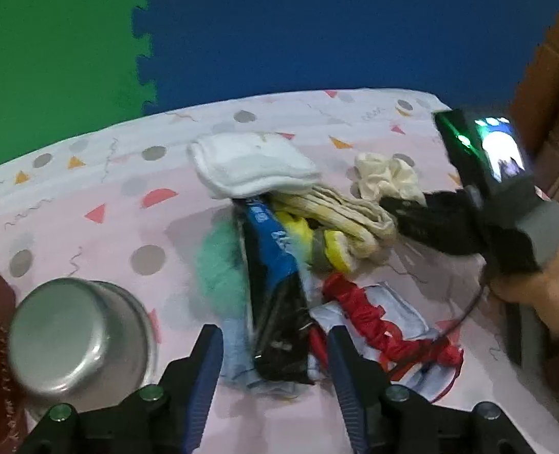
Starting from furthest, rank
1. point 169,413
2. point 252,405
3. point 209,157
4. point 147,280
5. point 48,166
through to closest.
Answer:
point 48,166 > point 147,280 > point 209,157 > point 252,405 > point 169,413

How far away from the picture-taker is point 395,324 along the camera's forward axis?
212 mm

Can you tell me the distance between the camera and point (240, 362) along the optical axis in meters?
0.173

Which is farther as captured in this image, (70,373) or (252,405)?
(252,405)

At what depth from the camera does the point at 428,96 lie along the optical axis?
587mm

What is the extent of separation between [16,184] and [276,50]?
421mm

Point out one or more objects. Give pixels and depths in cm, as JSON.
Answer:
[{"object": "steel bowl", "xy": [78, 340], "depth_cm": 15.8}, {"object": "cream scrunchie", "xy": [387, 173], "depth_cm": 31.9}, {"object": "patterned table", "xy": [125, 222], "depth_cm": 27.9}]

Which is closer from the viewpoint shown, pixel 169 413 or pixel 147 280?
pixel 169 413

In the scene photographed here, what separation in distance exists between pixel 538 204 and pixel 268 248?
0.210 metres

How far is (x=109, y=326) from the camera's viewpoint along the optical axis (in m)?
0.173

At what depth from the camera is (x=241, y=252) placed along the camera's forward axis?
21.1 centimetres

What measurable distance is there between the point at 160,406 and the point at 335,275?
0.577 feet

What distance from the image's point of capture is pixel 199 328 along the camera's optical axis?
0.710 ft

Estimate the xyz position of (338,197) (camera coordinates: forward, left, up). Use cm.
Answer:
(25.0, -4.7, 2.4)

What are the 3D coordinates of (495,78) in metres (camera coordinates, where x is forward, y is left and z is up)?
(0.643, -0.587, 0.416)

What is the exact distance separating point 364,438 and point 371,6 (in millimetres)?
577

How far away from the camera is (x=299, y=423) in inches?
6.90

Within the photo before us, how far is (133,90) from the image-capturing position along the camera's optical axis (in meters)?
0.393
